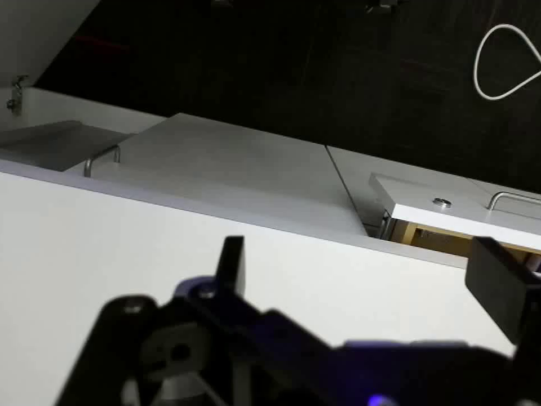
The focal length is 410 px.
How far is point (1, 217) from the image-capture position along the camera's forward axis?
427 mm

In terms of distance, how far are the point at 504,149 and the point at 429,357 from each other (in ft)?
4.16

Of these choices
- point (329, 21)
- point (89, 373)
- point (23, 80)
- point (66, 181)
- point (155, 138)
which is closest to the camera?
point (89, 373)

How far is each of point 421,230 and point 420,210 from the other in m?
0.04

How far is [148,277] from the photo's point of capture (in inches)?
17.98

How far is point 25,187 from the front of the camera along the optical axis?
1.359ft

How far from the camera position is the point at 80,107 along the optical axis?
0.91m

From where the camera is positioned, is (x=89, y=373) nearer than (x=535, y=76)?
Yes

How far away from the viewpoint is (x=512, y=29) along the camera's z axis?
1069 mm

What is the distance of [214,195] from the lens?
0.51 meters

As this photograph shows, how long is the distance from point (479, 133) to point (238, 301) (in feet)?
4.02

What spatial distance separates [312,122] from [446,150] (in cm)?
39.4

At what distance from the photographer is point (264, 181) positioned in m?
0.61

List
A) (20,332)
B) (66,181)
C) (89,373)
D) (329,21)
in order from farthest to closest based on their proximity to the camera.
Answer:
(329,21) > (20,332) > (66,181) > (89,373)

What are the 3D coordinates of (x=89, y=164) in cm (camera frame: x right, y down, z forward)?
(-20.3, -4.3, 46.7)

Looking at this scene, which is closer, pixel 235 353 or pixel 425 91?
pixel 235 353

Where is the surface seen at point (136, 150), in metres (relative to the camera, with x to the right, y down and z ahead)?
(-0.195, -0.076, 0.603)

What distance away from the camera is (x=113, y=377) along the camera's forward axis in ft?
0.28

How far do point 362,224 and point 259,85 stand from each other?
69.0cm

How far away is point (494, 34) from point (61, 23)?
103.1 centimetres

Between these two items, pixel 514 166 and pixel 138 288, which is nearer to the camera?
pixel 138 288

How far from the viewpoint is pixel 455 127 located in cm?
115.3

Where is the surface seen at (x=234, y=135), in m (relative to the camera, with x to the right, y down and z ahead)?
(-0.076, -0.145, 0.884)
